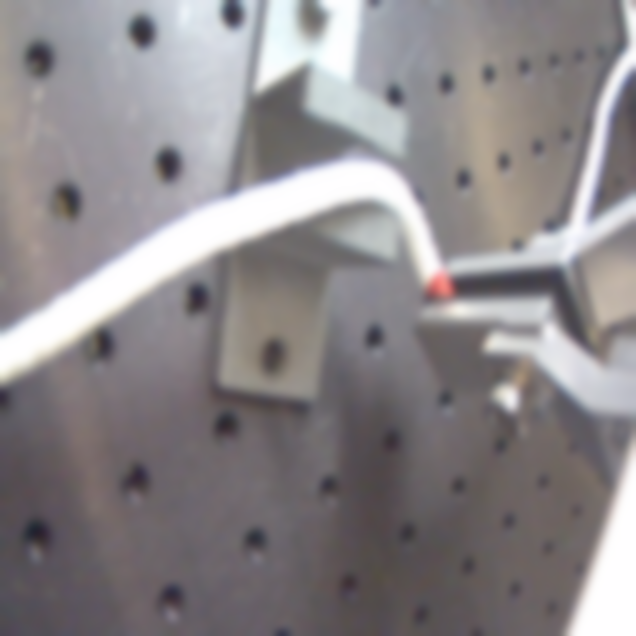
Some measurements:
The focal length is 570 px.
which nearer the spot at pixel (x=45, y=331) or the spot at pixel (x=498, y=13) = spot at pixel (x=45, y=331)
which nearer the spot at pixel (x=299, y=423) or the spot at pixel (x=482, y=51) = spot at pixel (x=299, y=423)
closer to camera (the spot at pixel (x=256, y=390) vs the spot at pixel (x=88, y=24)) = spot at pixel (x=88, y=24)
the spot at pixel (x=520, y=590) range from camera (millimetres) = 214
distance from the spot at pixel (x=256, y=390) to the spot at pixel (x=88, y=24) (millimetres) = 75
